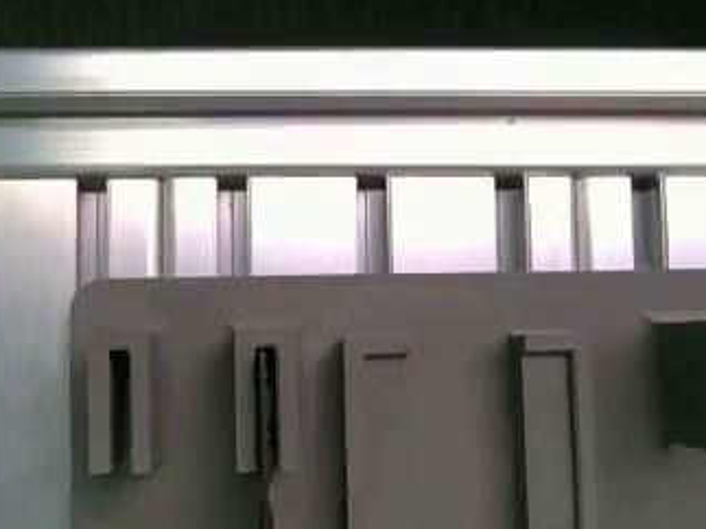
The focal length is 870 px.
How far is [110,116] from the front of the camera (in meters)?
0.242

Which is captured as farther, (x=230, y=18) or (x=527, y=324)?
(x=230, y=18)

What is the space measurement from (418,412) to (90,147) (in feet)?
0.384

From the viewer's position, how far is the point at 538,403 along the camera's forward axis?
0.770ft

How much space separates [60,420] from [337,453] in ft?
0.251

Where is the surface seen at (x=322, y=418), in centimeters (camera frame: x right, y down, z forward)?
(-0.8, 4.2, 23.4)

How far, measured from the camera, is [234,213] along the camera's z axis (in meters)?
0.246

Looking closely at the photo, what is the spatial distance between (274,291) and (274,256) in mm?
12

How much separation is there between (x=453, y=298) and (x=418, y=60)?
0.069 m

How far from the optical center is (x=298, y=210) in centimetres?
24.5

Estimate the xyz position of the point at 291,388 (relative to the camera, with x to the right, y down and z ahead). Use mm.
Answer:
(-15, 30, 213)

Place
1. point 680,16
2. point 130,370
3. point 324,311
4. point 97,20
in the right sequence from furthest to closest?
point 680,16, point 97,20, point 324,311, point 130,370

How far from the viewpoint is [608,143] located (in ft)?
0.853

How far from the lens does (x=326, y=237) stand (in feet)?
0.806

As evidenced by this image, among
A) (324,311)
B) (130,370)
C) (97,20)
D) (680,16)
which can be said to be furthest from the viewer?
(680,16)

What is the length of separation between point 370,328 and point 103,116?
0.096 meters

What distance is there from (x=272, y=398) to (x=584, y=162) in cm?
11.3

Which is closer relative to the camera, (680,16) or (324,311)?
(324,311)

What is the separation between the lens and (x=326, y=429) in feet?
0.766

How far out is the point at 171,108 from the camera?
24.5 cm

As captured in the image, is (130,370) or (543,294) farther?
(543,294)

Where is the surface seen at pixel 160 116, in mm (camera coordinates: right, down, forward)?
(-55, -42, 244)

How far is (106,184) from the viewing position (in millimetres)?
240
